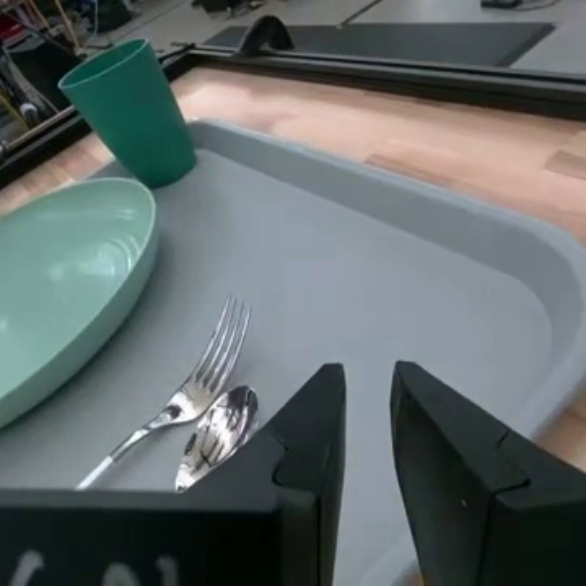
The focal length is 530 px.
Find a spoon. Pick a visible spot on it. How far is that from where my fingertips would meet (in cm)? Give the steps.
Where the fingertips would meet: pixel (369, 389), depth ≈ 10.9 cm
Spoon: pixel (225, 428), depth ≈ 23.8 cm
Forward = object depth - fingertip depth = 23.8 - 10.9 = 12.9 cm
Right of the fingertips ≈ -5.2 cm
Down from the fingertips ≈ 4.0 cm
Distance = √(forward² + right² + down²) = √(12.9² + (-5.2)² + 4.0²) = 14.5 cm
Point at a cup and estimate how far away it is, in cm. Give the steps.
Location: (113, 87)
Opposite edges: (99, 54), (164, 185)
Span in the image = √((164 - 99)² + (185 - 54)²) = 146 px
Actual span ≈ 11.7 cm
Depth = focal length · actual span / span in the image = 530 · 11.7 / 146 = 42.5 cm
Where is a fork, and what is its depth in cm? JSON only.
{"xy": [201, 389], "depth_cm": 26.8}
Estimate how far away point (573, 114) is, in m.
0.33
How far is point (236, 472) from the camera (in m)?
0.06
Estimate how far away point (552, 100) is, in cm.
33.4
